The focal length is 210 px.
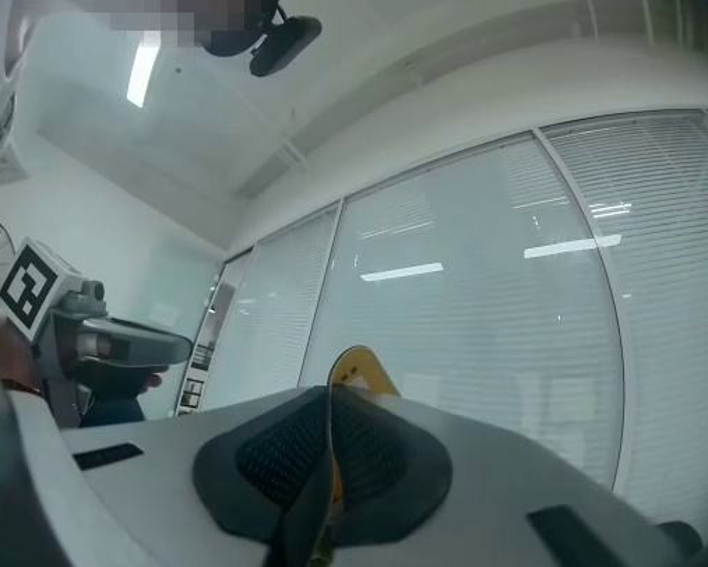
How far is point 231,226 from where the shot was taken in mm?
2594

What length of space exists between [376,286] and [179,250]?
2.481 m

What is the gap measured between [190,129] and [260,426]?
3065 millimetres

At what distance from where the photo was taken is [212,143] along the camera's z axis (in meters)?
1.905

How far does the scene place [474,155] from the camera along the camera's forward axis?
2.692 feet

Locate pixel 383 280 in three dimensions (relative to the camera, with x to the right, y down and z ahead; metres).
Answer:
(0.117, -0.014, 0.835)

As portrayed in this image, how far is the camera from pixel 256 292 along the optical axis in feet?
4.801

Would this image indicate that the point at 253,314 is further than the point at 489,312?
Yes

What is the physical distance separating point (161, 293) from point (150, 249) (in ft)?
1.751

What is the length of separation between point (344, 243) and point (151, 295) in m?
2.257

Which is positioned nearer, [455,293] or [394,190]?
[455,293]

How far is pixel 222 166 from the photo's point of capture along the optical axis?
2.243 meters

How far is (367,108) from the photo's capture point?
64.09 inches

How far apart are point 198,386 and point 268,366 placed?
2019mm

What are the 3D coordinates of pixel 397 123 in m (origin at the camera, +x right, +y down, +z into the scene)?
(0.337, -1.150, 1.305)

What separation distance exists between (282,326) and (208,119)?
7.909 ft

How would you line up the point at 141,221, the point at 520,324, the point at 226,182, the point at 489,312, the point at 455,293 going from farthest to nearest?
the point at 226,182 → the point at 141,221 → the point at 455,293 → the point at 489,312 → the point at 520,324

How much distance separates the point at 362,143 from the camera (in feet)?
4.844

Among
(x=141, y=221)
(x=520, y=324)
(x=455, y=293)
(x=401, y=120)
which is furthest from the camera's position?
(x=141, y=221)

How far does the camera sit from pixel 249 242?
2.036 metres

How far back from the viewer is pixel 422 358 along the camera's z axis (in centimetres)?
61.4

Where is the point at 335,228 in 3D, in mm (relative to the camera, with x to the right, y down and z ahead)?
(-101, -316, 1175)

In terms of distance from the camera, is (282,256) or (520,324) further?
(282,256)
